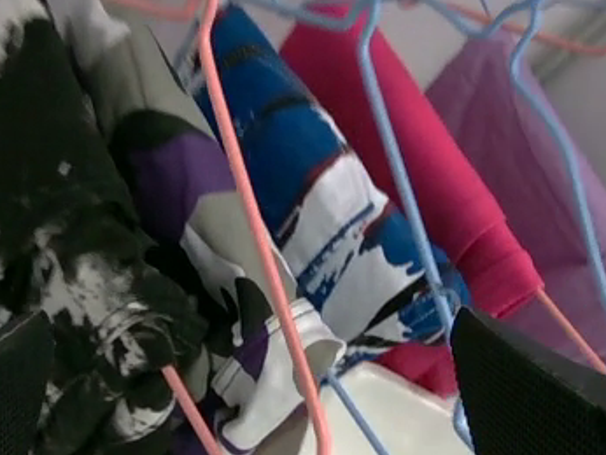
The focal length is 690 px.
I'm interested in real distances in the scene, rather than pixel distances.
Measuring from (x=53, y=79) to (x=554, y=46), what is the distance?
2.721ft

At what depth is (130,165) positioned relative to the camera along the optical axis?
361 millimetres

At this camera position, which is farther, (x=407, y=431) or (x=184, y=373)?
(x=407, y=431)

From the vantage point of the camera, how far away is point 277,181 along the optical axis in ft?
1.329

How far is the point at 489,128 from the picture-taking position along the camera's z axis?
54.6 cm

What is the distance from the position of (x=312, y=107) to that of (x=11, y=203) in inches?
7.45

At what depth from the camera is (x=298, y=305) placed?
1.032 feet

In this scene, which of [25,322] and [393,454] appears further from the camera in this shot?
[393,454]

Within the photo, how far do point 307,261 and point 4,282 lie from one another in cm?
16.8

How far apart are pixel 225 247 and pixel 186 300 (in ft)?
0.121

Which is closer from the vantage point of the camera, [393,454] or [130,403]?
[130,403]

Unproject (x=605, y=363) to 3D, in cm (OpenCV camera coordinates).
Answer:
(20.2, 9.1, 46.9)

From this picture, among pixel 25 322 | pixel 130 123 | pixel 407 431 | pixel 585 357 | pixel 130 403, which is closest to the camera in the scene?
pixel 25 322

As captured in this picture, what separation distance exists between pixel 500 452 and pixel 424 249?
0.259 metres

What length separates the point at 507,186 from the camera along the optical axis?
1.753 ft

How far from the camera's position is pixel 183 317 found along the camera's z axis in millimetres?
290

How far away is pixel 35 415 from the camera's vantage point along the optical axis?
131mm

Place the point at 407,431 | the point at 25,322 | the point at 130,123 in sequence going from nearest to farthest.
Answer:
the point at 25,322 → the point at 130,123 → the point at 407,431

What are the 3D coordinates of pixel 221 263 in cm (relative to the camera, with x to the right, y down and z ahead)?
(-3.9, 1.7, 32.1)

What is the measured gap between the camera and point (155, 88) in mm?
368

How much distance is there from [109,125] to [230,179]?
0.084 m

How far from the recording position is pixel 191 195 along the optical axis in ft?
1.106

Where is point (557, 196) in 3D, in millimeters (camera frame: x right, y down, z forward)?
(181, -22, 502)
